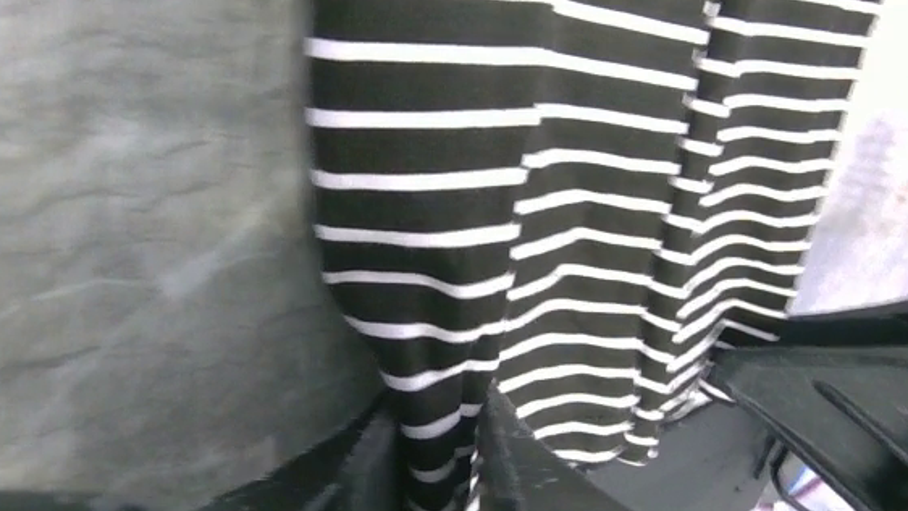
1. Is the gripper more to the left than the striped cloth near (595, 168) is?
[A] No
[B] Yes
B
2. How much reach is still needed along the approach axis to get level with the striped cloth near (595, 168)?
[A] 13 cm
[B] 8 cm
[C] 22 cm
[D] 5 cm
D
